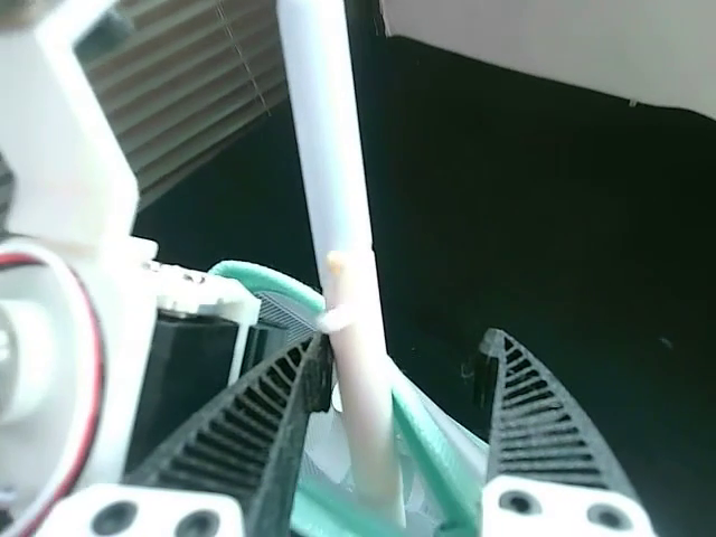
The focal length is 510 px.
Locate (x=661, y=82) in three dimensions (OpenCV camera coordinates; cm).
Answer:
(29.1, -16.8, 47.9)

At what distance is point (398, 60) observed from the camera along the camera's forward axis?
0.687 meters

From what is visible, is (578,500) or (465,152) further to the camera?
(465,152)

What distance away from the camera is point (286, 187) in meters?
0.560

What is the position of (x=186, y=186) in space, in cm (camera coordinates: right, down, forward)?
(-19.9, -9.0, 61.0)

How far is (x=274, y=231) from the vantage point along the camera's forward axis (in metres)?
0.521

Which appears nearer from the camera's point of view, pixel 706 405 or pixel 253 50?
pixel 706 405

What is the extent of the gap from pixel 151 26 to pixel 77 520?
44.8 centimetres

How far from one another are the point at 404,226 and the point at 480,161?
0.113 meters

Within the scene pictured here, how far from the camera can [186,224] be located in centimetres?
56.8

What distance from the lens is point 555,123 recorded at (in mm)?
534

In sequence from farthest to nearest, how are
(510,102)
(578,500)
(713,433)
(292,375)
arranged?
1. (510,102)
2. (713,433)
3. (292,375)
4. (578,500)

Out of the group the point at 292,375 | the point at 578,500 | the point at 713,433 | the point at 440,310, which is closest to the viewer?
the point at 578,500

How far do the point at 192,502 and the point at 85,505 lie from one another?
0.015 metres

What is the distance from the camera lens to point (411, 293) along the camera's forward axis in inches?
17.40

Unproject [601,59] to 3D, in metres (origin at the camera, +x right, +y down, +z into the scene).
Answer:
(0.246, -0.199, 0.503)

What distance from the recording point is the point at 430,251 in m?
0.468

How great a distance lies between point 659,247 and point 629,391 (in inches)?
5.10

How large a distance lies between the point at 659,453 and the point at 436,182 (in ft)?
1.027

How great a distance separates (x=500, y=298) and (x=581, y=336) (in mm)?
67

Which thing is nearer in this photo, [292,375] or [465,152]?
[292,375]

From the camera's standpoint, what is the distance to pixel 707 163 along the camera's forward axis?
1.440ft

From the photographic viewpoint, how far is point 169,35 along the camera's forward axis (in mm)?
447
